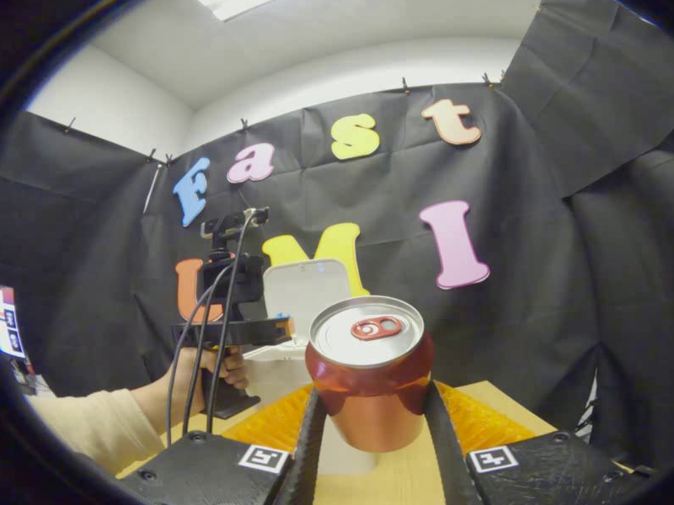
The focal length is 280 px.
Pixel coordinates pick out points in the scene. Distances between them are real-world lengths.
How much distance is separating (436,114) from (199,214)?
110.0cm

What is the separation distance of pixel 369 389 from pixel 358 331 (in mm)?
29

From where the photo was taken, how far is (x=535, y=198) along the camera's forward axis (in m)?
0.67

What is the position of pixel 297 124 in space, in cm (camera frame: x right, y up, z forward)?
(-20.3, 66.4, 110.7)

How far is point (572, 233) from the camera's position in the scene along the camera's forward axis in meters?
0.59

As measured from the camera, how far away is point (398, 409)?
0.323 feet

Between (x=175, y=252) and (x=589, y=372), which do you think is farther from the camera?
(x=175, y=252)

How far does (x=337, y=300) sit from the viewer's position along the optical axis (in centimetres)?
55.0

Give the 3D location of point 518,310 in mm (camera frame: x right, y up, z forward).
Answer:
(539, -194, 657)

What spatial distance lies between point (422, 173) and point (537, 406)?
1.00 metres

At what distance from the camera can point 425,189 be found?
841mm

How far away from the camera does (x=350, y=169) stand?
95.6 cm

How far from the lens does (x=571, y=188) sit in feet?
1.83

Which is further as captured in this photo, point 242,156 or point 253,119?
point 253,119

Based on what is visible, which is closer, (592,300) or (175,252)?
(592,300)

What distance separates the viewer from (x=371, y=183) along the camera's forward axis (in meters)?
0.92

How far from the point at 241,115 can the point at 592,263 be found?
221.0 centimetres

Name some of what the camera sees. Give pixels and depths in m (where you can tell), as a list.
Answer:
- cream sleeve [93,427]
- glossy red metal pop can [369,376]: 0.093 m
